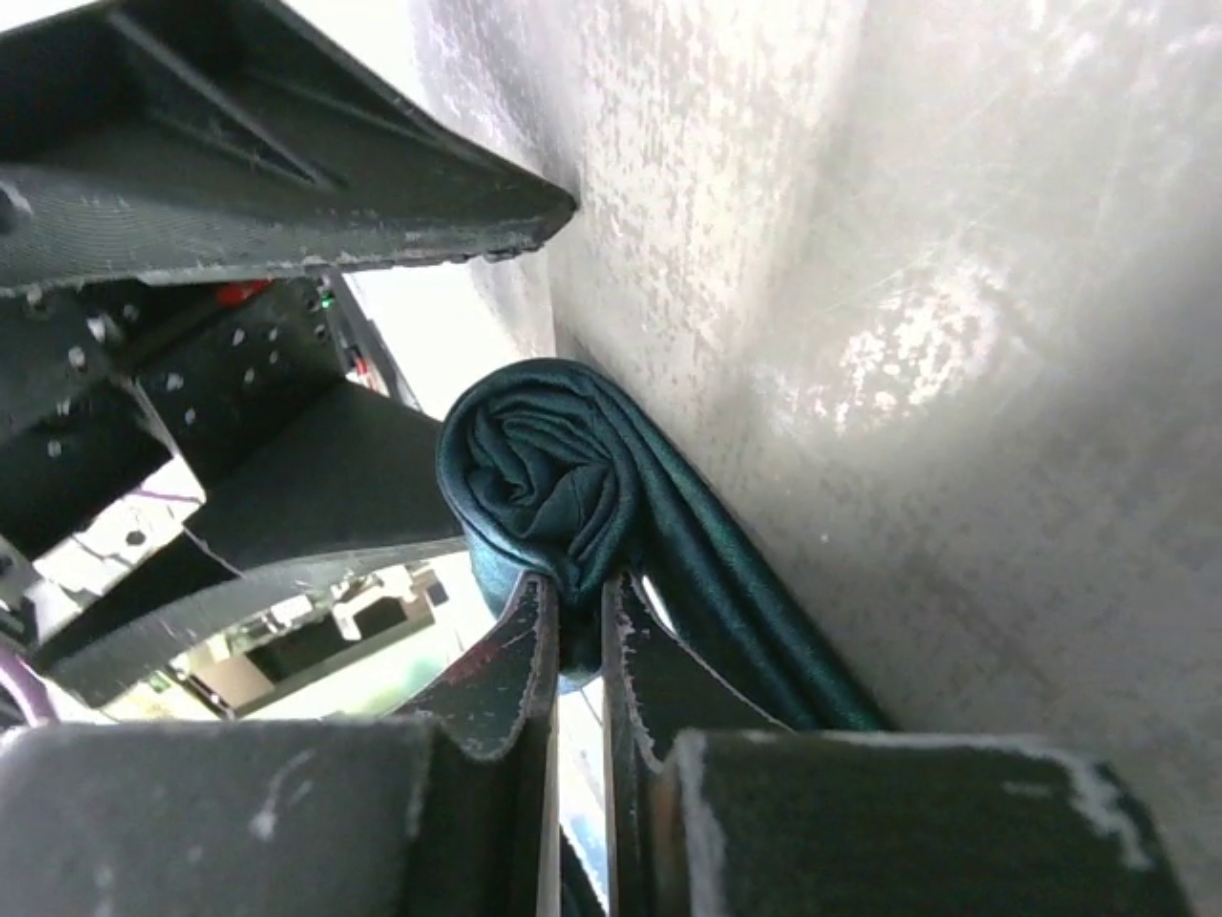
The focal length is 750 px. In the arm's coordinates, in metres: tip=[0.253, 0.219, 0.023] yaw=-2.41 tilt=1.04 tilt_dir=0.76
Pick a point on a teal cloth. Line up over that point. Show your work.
Teal cloth: pixel (566, 486)
Going straight down, the gripper lands at: (592, 566)
Error right in the picture ~ -0.005 m
Error up in the picture ~ 0.022 m
Picture right, in the arm's axes = (cos(yaw), sin(yaw)) = (cos(-2.41), sin(-2.41)) = (-0.744, -0.668)
Picture up, in the arm's axes = (-sin(yaw), cos(yaw)) = (0.668, -0.744)
Move = error right * picture right + error up * picture up = -0.005 * (-0.744, -0.668) + 0.022 * (0.668, -0.744) = (0.018, -0.013) m
New position = tip + move = (0.253, 0.219) + (0.018, -0.013) = (0.271, 0.206) m
Length of the move = sqrt(0.018**2 + (-0.013)**2) = 0.022 m
Lined up before moving (within 0.02 m)? 0.022 >= 0.02, so no
